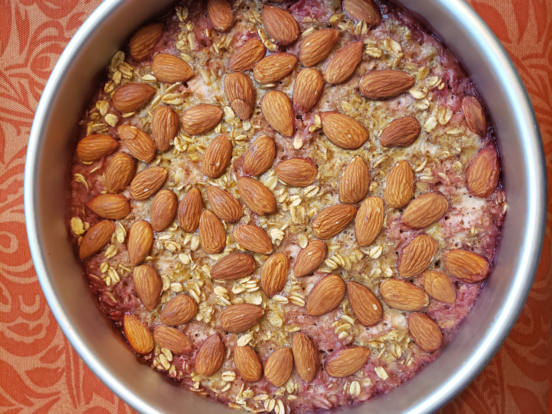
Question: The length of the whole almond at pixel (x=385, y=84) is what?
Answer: 0.026 m

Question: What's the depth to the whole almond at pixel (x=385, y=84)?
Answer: 0.232 m

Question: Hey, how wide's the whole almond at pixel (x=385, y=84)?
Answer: 0.013 m

